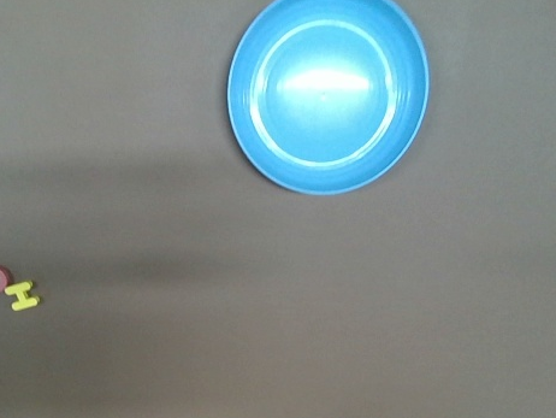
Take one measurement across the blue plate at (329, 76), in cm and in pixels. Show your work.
Actual size ≈ 19.6 cm
Opposite edges: (228, 87), (427, 87)
Apparent size = 427 - 228 = 199 px
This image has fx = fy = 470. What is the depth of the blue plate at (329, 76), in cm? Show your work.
Depth = focal length × actual size / apparent size = 470 × 19.6 / 199 = 46.3 cm
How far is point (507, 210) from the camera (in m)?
0.513
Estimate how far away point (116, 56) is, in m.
0.469
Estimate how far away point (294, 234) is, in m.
0.524
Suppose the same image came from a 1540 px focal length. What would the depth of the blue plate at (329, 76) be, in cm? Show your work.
Depth = focal length × actual size / apparent size = 1540 × 19.6 / 199 = 151.7 cm
